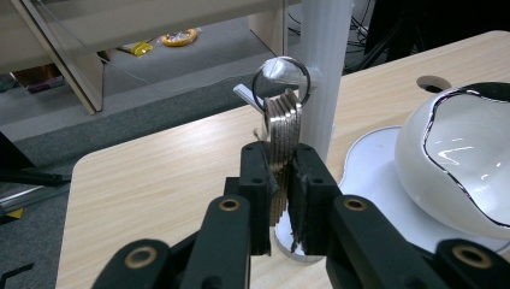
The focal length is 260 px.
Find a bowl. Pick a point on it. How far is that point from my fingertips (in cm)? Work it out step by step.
Where the fingertips would meet: pixel (277, 162), depth ≈ 11.4 cm
Bowl: pixel (452, 152), depth ≈ 26.5 cm
Forward = object depth - fingertip depth = 26.5 - 11.4 = 15.1 cm
Right of the fingertips ≈ 19.3 cm
Down from the fingertips ≈ 0.0 cm
Straight-line distance = √(forward² + right² + down²) = √(15.1² + 19.3² + 0.0²) = 24.5 cm
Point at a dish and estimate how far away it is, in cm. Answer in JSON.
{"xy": [371, 155], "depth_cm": 31.1}
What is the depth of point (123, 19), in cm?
131.6
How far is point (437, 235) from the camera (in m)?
0.240
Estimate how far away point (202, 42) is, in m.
2.061
